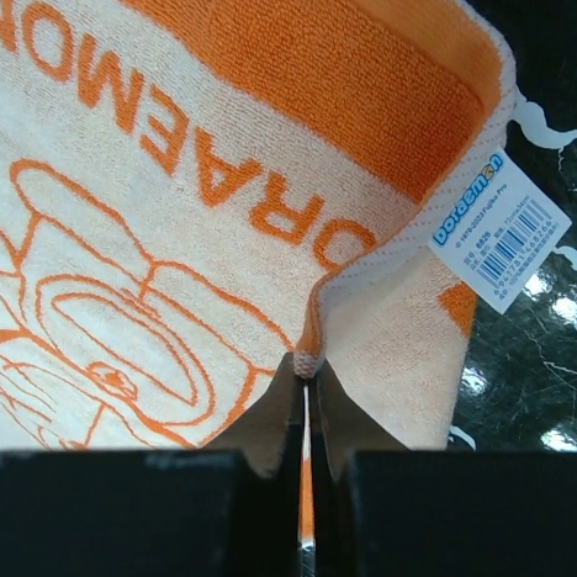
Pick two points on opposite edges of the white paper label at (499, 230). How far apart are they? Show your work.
Real span ~ 3.8 cm
Edges: (462, 280), (535, 185)
Apparent span = sqrt((535 - 462)**2 + (280 - 185)**2) = 120 px
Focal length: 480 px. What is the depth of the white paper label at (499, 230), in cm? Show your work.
Distance = focal length * real span / apparent span = 480 * 3.8 / 120 = 15.2 cm
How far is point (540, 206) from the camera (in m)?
0.148
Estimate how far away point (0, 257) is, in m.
0.282
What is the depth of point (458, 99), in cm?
13.8
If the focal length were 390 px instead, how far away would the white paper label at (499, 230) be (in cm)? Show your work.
Distance = focal length * real span / apparent span = 390 * 3.8 / 120 = 12.3 cm
